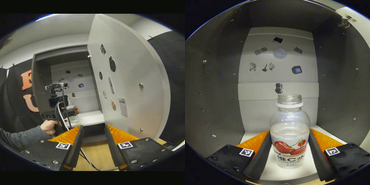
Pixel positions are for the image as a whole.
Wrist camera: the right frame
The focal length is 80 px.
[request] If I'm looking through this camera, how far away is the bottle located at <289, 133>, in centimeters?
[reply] 10 cm.
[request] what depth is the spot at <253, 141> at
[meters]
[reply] 0.10 m.
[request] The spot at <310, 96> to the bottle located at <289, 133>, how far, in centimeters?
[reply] 27 cm.
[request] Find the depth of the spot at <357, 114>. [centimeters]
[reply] 13 cm.
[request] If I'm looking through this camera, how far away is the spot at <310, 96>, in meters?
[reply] 0.33 m.
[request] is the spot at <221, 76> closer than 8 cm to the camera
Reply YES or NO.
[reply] NO.
